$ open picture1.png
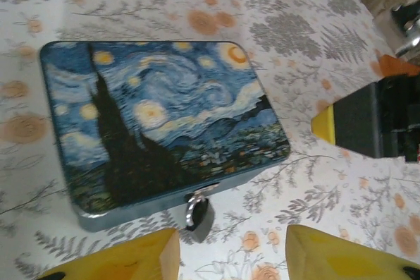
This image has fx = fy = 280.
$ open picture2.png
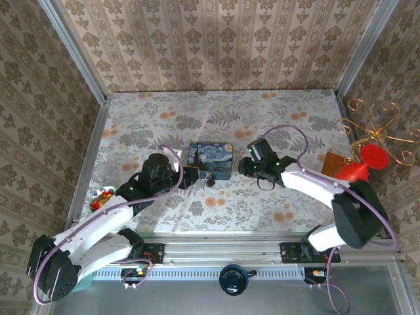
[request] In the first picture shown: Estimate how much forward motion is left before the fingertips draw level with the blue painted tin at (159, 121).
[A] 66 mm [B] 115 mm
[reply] B
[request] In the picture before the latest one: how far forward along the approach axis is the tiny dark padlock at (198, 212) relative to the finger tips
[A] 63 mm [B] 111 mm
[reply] B
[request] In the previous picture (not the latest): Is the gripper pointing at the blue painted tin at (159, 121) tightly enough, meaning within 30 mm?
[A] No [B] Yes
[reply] A
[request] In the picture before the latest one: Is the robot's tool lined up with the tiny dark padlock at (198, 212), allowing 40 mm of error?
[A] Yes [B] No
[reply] B
